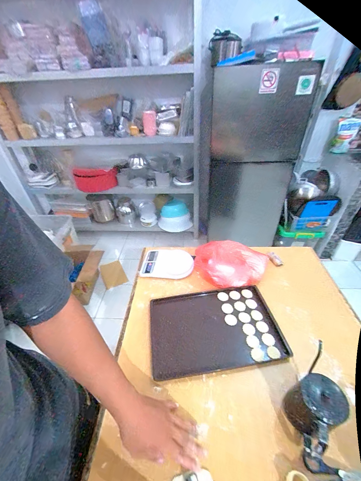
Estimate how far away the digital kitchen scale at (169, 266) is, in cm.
82.8
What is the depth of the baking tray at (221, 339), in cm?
63.6
